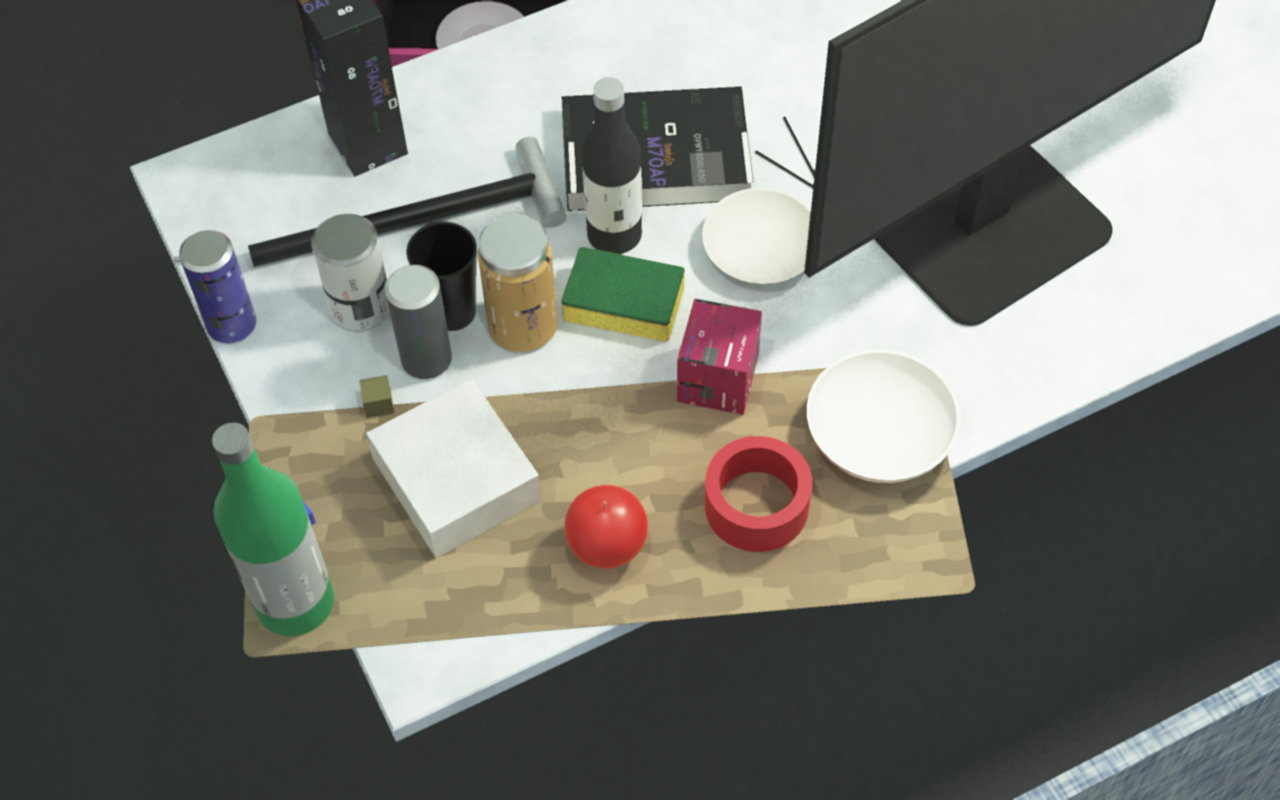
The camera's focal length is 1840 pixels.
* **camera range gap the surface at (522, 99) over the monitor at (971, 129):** 1.1 ft.
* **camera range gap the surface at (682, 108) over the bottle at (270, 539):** 1.5 ft.
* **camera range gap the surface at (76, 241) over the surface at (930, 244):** 2.8 ft.
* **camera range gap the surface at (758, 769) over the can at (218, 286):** 1.7 ft.
